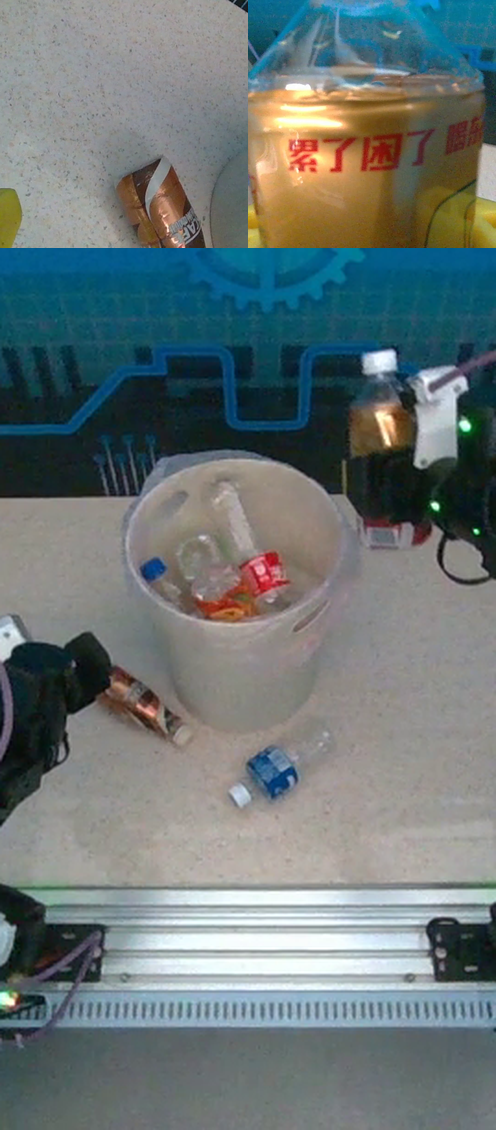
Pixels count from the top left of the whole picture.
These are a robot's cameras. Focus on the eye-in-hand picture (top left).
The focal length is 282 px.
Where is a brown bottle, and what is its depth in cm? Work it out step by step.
Pixel: (164, 218)
Opposite edges: (137, 238), (193, 211)
Size in the image = √((193 − 137)² + (238 − 211)²) = 62 px
True size ≈ 5.5 cm
Depth = focal length × true size / size in the image = 282 × 5.5 / 62 = 25.0 cm
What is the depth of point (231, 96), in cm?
41.9
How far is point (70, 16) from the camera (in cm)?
38.1
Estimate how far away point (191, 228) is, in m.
0.245
